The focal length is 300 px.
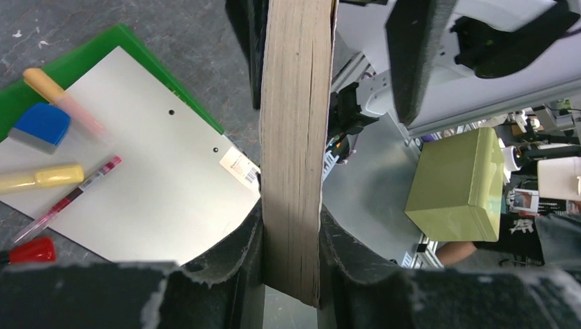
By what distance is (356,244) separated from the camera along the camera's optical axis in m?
0.085

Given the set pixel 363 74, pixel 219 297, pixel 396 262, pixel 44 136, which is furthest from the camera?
pixel 363 74

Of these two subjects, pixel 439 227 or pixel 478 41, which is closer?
pixel 478 41

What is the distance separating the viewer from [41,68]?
15.10 inches

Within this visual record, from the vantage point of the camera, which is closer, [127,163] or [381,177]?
[127,163]

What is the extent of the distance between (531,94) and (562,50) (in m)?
0.110

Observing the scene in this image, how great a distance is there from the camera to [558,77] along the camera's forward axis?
653 millimetres

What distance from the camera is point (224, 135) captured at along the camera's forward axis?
0.518 meters

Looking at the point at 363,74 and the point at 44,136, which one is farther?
the point at 363,74

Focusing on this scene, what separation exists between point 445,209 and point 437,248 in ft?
0.714

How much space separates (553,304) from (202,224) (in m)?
0.467

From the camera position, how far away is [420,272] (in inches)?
1.30

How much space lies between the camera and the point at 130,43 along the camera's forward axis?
450 millimetres

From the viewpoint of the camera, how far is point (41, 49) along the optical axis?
15.30 inches

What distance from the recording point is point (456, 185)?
0.760 meters

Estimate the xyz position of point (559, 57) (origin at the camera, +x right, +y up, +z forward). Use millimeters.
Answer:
(575, 229, 624)

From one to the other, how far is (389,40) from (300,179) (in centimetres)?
11.1

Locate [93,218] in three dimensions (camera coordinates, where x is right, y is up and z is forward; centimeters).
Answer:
(-25.4, -6.9, 38.5)

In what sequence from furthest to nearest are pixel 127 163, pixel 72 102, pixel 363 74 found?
1. pixel 363 74
2. pixel 127 163
3. pixel 72 102

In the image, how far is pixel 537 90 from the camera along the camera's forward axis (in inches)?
27.16

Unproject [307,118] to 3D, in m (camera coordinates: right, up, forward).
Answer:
(0.006, 0.016, 0.103)

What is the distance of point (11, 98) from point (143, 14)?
22.5cm

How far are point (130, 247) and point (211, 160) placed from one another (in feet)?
0.548
